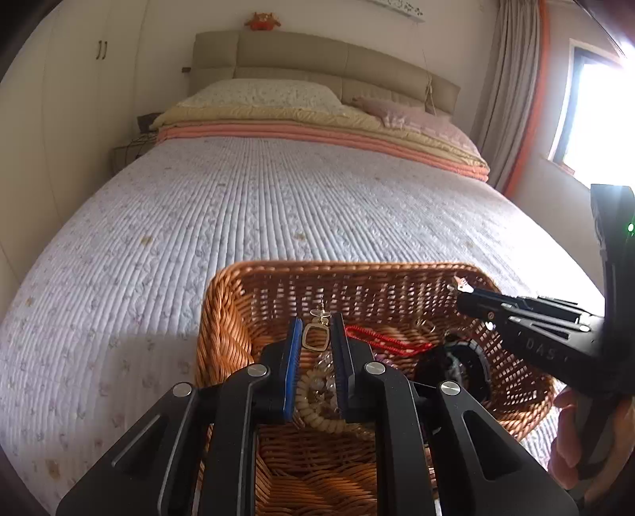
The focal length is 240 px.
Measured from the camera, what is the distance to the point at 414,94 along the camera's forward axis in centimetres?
130.9

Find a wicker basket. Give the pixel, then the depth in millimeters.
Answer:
(230, 317), 162 millimeters

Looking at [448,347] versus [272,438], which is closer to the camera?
[272,438]

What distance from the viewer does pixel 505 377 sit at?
17.4 centimetres

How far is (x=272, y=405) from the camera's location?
6.4 centimetres

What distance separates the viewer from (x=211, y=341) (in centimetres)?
12.9

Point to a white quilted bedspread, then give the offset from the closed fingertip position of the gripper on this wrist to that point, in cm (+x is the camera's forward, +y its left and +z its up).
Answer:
[258,206], offset (26.4, 10.0, 12.9)

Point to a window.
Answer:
(595, 119)

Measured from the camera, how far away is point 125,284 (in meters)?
0.215

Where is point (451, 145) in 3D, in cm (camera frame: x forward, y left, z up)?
(103.6, -70.0, 61.2)

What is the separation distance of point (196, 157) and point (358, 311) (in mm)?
619

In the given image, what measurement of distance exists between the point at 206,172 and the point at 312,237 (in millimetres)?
334

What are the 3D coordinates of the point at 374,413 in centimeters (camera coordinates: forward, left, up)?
(6.4, -1.8, -4.7)

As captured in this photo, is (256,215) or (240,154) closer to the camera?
(256,215)

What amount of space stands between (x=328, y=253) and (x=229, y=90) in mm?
961

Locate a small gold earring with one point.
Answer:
(314, 337)

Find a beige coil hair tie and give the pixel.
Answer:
[317, 409]

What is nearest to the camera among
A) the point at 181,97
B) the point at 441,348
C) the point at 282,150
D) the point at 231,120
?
the point at 441,348

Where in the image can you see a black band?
(456,369)

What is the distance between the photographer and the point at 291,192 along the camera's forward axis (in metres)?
0.461

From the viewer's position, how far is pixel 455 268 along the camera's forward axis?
0.764 ft

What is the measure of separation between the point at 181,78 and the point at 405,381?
6.239 ft

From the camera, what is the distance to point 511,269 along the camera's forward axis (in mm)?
400
